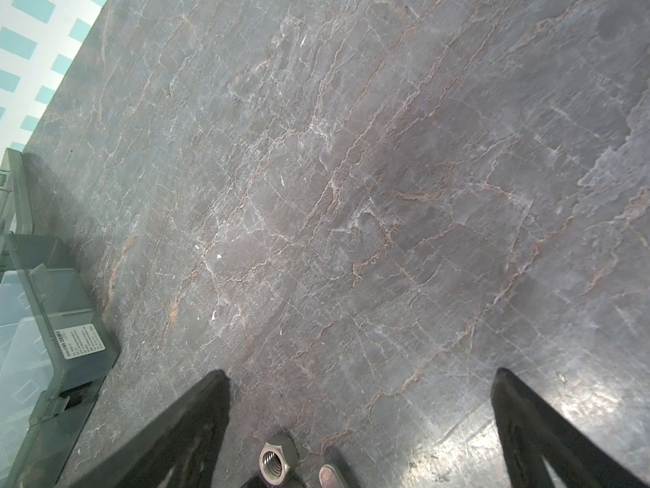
> what sideways move puts the gripper in line with the silver nut seen at 278,458?
left: 5.6 centimeters
> what sideways move puts the gripper in line with the white barcode sticker?
left: 27.3 centimeters
> How much distance separates the camera from the silver nut seen at 278,458?
19.4 centimeters
> what's the forward distance to the white barcode sticker from the fingertips along the approach axis
13.6 centimeters
> vertical offset, wrist-cam image, gripper line to the silver nut seen at 278,458
down: 13.4 centimeters
